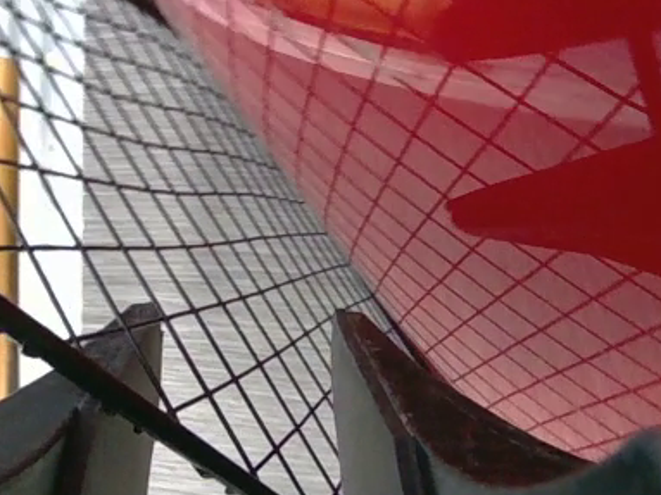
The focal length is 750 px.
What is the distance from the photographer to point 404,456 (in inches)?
3.07

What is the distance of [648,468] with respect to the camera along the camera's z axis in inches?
1.41

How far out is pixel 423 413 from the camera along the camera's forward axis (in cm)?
9.3

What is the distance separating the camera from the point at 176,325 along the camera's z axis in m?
0.305

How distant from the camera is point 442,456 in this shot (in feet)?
0.250

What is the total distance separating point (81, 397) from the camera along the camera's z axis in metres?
0.094

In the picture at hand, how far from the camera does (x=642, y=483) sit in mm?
36
